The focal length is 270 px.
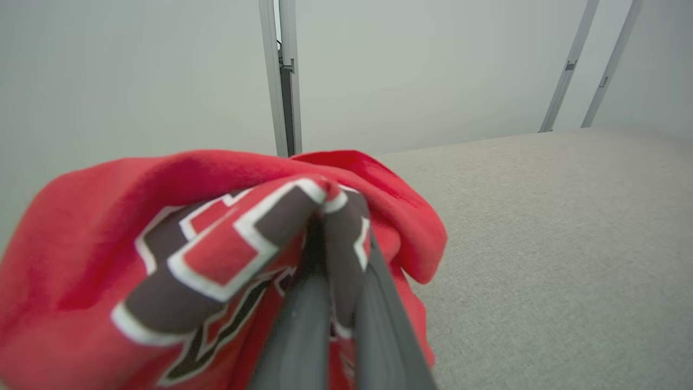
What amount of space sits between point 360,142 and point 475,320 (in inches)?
26.56

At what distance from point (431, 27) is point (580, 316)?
767 mm

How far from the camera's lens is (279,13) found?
0.586 metres

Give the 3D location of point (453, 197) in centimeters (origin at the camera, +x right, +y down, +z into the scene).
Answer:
(14.6, 0.6, 35.0)

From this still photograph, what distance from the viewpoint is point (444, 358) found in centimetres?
18.8

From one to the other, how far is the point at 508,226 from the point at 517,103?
3.087 feet

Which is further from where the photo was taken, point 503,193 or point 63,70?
point 63,70

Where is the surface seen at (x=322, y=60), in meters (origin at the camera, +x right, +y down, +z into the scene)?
(-0.053, -0.335, 0.663)

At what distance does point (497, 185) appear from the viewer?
1.230ft

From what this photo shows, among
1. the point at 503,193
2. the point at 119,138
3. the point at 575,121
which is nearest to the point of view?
the point at 503,193

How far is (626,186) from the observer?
14.83 inches

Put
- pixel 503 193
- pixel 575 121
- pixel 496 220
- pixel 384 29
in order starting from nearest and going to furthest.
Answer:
pixel 496 220 → pixel 503 193 → pixel 384 29 → pixel 575 121

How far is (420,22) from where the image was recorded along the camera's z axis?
70.7cm

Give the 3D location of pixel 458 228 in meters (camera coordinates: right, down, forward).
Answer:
(0.131, 0.040, 0.298)

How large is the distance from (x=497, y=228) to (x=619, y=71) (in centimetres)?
114.5

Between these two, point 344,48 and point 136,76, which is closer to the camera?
point 136,76

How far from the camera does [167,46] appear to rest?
530 mm

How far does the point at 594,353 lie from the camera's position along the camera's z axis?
0.601ft

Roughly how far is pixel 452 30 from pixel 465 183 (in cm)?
61.0

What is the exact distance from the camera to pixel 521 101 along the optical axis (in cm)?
100.6

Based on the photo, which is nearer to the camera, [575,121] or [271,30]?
[271,30]

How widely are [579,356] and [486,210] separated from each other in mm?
172

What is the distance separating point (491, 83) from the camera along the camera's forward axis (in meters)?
0.908
